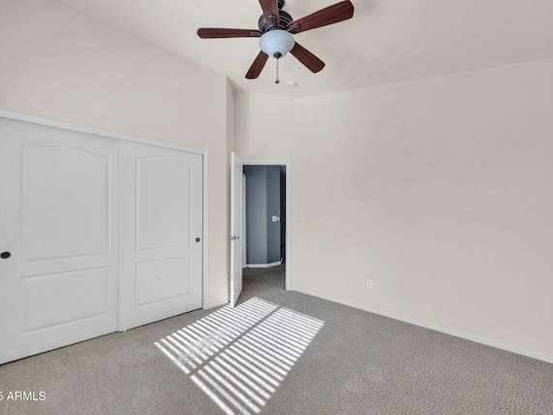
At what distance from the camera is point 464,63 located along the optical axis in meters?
2.60

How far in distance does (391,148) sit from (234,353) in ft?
9.12

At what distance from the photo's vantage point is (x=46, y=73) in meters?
2.32

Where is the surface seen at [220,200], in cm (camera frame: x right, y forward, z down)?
(-71, 350, -9)

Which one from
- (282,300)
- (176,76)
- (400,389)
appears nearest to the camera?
(400,389)

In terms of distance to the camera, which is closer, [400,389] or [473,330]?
[400,389]

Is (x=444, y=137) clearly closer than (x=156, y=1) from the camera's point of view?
No

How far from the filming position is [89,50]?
8.30 feet

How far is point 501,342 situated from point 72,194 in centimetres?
425

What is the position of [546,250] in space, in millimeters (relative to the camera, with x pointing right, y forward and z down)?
(2427, 2335, 384)

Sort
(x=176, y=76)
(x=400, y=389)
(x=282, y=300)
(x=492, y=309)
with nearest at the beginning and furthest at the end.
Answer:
1. (x=400, y=389)
2. (x=492, y=309)
3. (x=176, y=76)
4. (x=282, y=300)

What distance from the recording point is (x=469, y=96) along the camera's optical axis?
2.69m

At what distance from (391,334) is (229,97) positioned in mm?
3450

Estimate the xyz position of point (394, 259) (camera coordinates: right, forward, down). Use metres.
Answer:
(1.42, 3.20, 0.63)

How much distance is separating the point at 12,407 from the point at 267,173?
15.5ft

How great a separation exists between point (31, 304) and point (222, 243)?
1.83 meters

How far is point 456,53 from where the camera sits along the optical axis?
2.47 meters

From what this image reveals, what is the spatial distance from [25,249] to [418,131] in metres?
3.93

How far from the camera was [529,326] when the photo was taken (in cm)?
240

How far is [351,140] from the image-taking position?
3539 millimetres

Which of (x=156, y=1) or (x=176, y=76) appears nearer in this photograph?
(x=156, y=1)

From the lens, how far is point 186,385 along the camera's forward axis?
2.00 meters

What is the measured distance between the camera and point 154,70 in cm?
293
